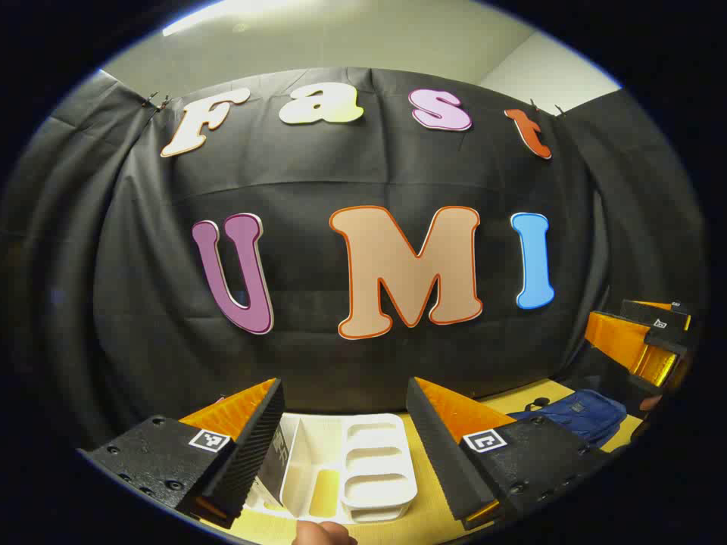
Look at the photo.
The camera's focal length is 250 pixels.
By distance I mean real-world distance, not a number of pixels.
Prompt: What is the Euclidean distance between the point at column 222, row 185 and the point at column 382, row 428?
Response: 74.6 cm.

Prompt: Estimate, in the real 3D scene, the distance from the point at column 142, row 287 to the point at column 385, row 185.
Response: 77.0 cm.

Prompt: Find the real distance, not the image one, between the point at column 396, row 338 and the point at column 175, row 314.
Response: 63.5 cm.

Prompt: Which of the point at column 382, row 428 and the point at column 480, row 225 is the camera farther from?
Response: The point at column 480, row 225.

